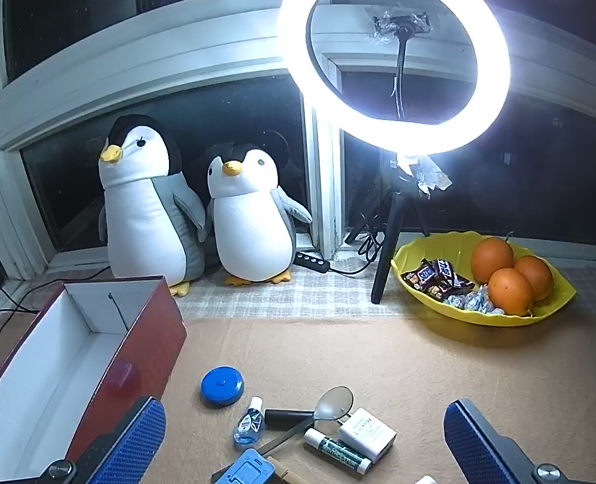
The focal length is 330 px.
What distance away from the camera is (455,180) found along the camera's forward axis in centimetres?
54.0

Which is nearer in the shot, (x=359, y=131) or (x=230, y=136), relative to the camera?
(x=359, y=131)

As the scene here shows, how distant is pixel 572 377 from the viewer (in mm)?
300

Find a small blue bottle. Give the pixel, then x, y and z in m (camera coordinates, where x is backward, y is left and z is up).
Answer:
[249,422], at (-0.292, 0.050, -0.178)

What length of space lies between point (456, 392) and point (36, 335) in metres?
0.542

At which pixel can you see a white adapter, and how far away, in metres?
(366, 434), 0.266 metres

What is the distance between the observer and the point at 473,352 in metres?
0.365

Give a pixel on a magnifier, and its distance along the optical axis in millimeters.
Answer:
(333, 403), 305 millimeters

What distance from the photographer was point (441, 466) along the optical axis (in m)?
0.244

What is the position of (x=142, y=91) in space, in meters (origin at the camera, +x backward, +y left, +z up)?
(-0.466, 0.250, 0.259)

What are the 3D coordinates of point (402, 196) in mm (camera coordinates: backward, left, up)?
(-441, -142, 66)

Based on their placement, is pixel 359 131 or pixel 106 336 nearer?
pixel 359 131

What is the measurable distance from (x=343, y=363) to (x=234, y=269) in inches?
9.07

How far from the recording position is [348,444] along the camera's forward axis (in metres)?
0.271

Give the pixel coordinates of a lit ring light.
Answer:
(395, 52)

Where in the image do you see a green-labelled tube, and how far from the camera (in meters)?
(337, 453), 0.259 meters

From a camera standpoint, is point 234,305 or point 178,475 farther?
point 234,305

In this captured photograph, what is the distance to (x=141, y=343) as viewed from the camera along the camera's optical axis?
0.317m

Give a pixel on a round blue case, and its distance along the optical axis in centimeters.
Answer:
[222,386], 34.0 centimeters

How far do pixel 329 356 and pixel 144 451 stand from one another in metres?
0.326

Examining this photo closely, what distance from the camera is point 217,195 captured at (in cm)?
48.1

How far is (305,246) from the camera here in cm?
59.8

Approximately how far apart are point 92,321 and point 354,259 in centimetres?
44.6
